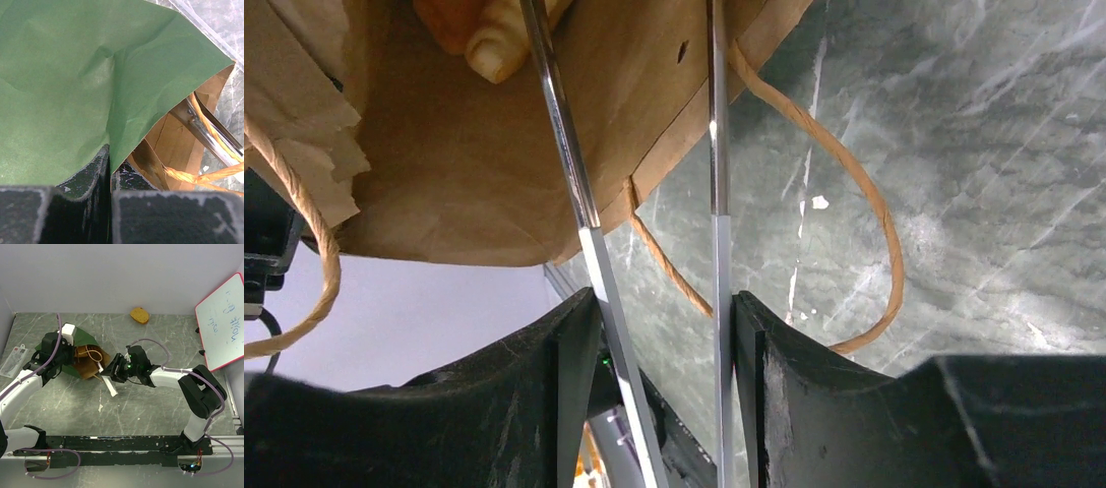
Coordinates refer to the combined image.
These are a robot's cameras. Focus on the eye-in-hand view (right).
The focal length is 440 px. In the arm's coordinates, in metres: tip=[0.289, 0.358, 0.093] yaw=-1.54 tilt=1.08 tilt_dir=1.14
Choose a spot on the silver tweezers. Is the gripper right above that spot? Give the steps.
Silver tweezers: at (561, 132)
Going straight down, the gripper lands at: (834, 241)
Error right in the picture: about -0.021 m
Error up in the picture: about 0.055 m
Picture right, in the arm's axes = (cos(yaw), sin(yaw)) = (cos(-1.54), sin(-1.54)) = (0.031, -1.000)
Picture up, in the arm's axes = (-sin(yaw), cos(yaw)) = (1.000, 0.031)
Move = error right * picture right + error up * picture up = -0.021 * (0.031, -1.000) + 0.055 * (1.000, 0.031) = (0.054, 0.023) m
Target = tip + move = (0.289, 0.358) + (0.054, 0.023) = (0.343, 0.381) m
Distance to move = sqrt(0.054^2 + 0.023^2) = 0.059 m
Lined up (within 0.02 m)? 0.059 >= 0.02, so no
